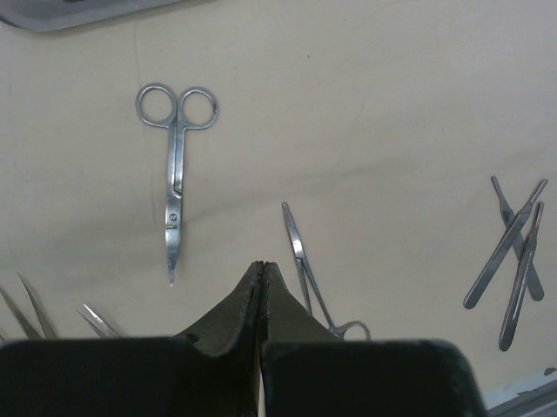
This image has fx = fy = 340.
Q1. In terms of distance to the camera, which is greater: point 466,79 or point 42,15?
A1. Point 466,79

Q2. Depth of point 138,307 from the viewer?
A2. 247 millimetres

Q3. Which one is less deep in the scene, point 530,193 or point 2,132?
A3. Point 2,132

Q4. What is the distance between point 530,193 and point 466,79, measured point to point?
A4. 112 millimetres

